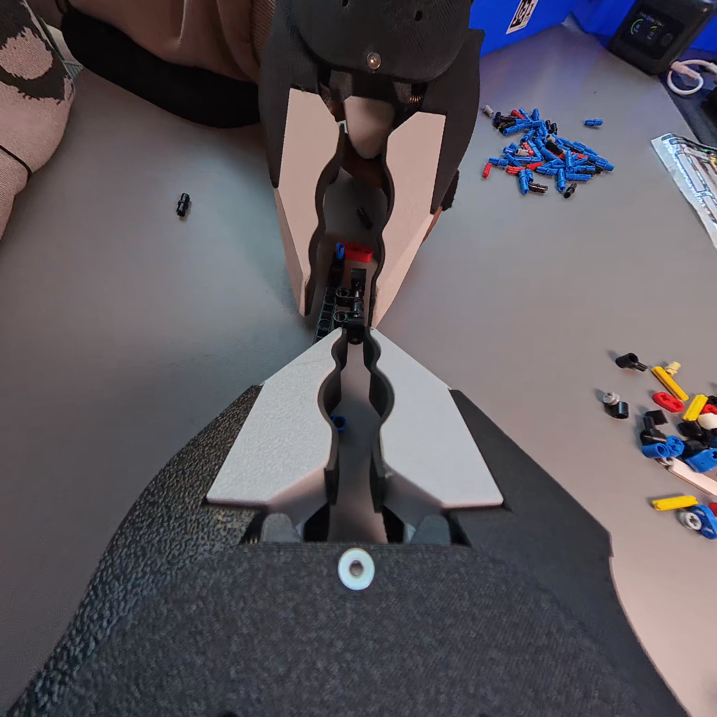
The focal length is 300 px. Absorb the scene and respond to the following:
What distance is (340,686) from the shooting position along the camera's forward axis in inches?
1.52

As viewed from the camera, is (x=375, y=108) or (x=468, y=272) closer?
(x=375, y=108)

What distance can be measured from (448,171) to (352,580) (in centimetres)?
15.9

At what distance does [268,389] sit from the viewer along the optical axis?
9.4 cm

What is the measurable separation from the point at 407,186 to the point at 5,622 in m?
0.24

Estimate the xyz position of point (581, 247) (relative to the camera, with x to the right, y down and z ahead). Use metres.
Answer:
(0.170, -0.084, 0.229)

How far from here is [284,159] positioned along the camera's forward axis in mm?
140

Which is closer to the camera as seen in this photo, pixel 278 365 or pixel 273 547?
pixel 273 547

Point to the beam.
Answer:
(329,310)

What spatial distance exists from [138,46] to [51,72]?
7.3 cm

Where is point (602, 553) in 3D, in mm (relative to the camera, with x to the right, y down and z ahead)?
(117, 93, 144)

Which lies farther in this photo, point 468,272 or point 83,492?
point 468,272

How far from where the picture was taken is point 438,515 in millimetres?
63

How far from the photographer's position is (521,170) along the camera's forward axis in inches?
9.84

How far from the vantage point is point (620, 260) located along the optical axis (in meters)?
0.23

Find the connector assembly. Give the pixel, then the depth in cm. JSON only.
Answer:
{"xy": [351, 306], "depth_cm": 15.7}

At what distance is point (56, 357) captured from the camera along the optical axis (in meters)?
0.15

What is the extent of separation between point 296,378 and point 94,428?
4.51 inches

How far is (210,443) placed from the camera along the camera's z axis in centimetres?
7.6
